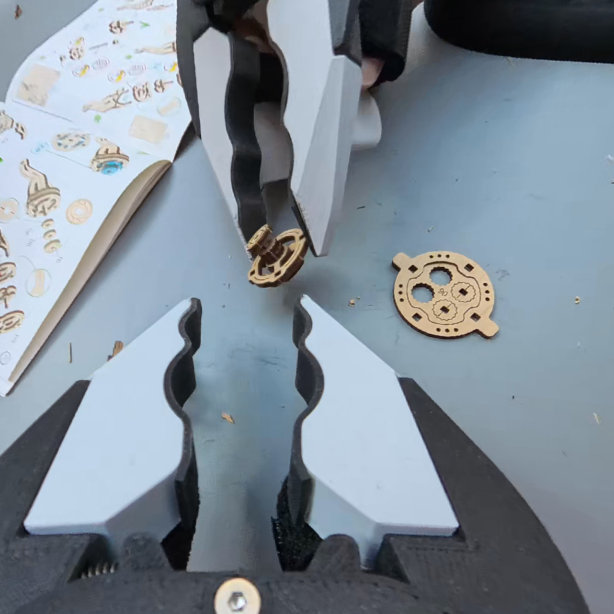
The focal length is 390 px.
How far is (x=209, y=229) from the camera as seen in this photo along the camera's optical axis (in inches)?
7.99

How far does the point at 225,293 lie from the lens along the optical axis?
186mm

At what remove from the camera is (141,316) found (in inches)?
7.14

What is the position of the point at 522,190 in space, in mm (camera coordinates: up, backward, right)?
(54, -210, 100)

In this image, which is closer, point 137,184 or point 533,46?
point 137,184

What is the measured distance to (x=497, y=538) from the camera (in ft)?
0.209

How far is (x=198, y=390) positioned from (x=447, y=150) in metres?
0.177

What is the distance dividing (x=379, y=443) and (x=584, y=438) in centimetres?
12.3

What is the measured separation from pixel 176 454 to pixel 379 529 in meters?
0.038

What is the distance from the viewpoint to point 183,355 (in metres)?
0.097

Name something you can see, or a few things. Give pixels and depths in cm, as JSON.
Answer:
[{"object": "flat perforated disc", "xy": [444, 294], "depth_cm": 18.3}]

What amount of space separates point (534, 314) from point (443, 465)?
0.130 meters

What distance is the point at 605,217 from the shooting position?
7.98 inches

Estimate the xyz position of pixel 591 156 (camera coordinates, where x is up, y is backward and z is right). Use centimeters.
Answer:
(7.0, -21.8, 13.3)

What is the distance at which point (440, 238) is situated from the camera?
0.199 metres

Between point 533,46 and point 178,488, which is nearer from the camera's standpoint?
point 178,488

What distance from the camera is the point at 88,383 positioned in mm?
84

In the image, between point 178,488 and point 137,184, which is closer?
point 178,488
